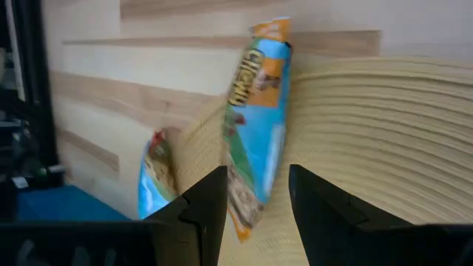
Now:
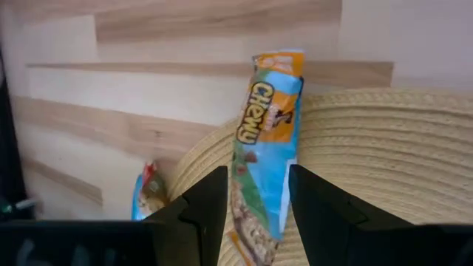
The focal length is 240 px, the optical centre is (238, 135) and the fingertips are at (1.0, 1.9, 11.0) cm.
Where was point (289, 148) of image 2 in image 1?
[276, 112]
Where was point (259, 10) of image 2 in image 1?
out of view
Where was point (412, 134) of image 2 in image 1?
[393, 101]
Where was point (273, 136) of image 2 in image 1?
[261, 99]
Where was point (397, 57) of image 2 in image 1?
[386, 24]
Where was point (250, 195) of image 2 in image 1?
[238, 156]
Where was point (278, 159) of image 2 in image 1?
[265, 122]
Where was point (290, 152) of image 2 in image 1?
[276, 116]
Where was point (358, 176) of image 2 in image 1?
[341, 143]
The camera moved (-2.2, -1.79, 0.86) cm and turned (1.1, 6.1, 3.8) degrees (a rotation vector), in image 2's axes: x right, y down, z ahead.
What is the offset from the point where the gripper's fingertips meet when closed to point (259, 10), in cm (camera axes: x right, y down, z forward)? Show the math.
In image 1: out of view, so can't triangulate
Estimated depth ~ 14.2 cm
Right of the camera = (x - centre x) * depth / focal length = (259 - 238) * 14.2 / 240 = 1.2 cm
Down from the camera = (y - centre y) * depth / focal length = (10 - 135) * 14.2 / 240 = -7.4 cm
From the fingertips = (right, down, depth) - fingertips = (1.2, -7.4, 14.2) - (1.0, 1.9, 11.0) = (0.2, -9.3, 3.2) cm
Between the fingers? no
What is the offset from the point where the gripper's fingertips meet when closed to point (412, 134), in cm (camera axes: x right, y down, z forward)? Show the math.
In image 1: (393, 101)
Lens distortion: small
With the camera's turn undone = (393, 101) rotated by (-1.1, -6.1, -3.8) degrees = (356, 99)
Shift in x = 356 - 412 = -56 px
Pixels from centre = 356 - 238 = 118 px
Depth = (focal length * move right - pixels from centre * move ahead) / shift = (240 * (-2.2) - 118 * 0.86) / (-56) = (-528 - 101.48) / (-56) = -629.48 / (-56) = 11.2 cm
Right of the camera = (x - centre x) * depth / focal length = (412 - 238) * 11.2 / 240 = 8.1 cm
Down from the camera = (y - centre y) * depth / focal length = (134 - 135) * 11.2 / 240 = 0.0 cm
From the fingertips = (right, down, depth) - fingertips = (8.1, 0.0, 11.2) - (1.0, 1.9, 11.0) = (7.1, -1.9, 0.2) cm
Between the fingers? no
